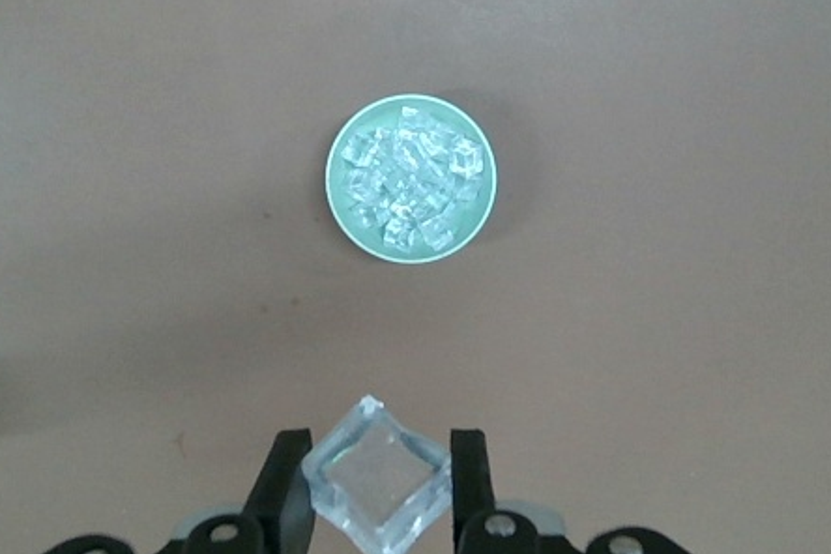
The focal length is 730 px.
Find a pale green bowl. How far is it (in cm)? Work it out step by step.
Location: (414, 176)
Edges: (350, 240), (470, 119)
Size in pixels = sqrt((470 - 350)^2 + (240 - 119)^2) = 170 px
Real size ≈ 13.5 cm
Distance from the camera = focal length * real size / size in pixels = 730 * 13.5 / 170 = 58.0 cm
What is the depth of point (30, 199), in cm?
62.0
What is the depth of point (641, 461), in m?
0.669
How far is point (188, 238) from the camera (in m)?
0.628
